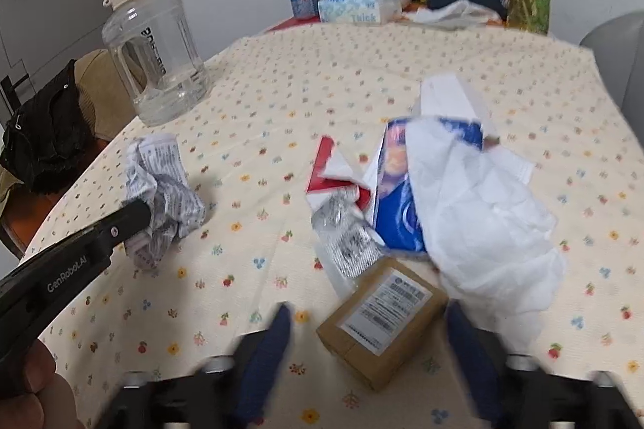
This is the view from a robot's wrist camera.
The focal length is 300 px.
(1) Give me the range from the camera to the white label seen at <387, 310>.
Solution: That's 112mm.
